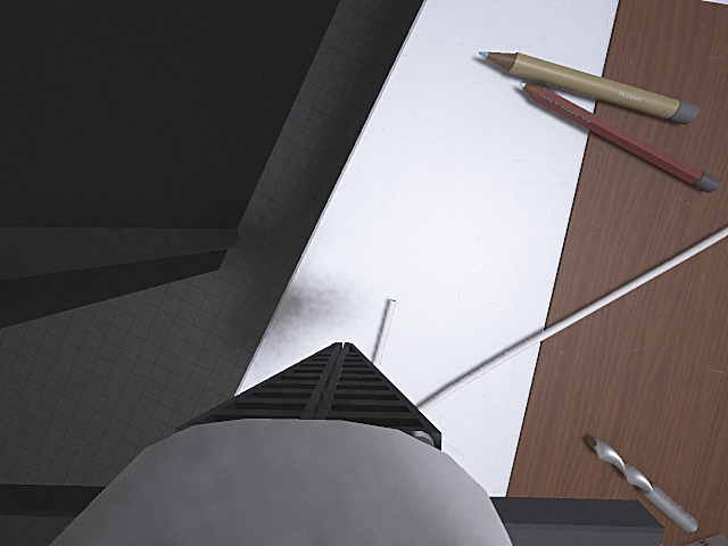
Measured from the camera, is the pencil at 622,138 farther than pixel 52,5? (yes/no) no
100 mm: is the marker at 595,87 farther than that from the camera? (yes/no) yes
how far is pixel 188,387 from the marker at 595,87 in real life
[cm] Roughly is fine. about 119 cm
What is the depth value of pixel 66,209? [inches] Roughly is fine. about 16 in
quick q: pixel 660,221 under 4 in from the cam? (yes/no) no
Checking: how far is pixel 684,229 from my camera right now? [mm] about 223 mm
